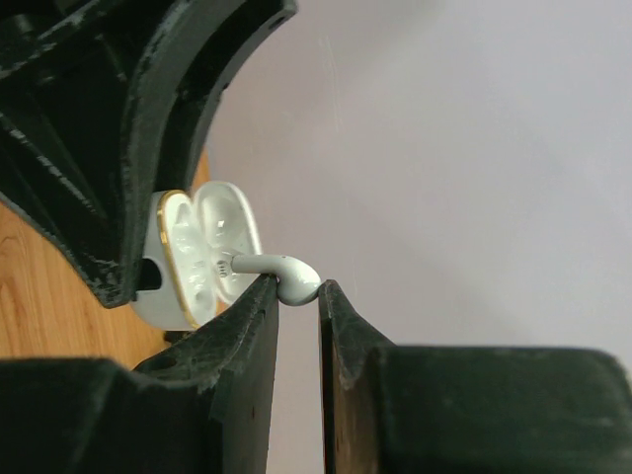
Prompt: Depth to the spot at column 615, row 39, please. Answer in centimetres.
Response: 48.5

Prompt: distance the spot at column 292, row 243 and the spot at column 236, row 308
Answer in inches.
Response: 22.2

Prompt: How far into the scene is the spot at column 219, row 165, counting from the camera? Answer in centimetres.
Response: 71.3

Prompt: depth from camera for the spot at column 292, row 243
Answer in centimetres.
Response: 67.5

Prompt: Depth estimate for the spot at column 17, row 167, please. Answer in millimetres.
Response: 133

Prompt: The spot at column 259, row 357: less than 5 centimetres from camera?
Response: No

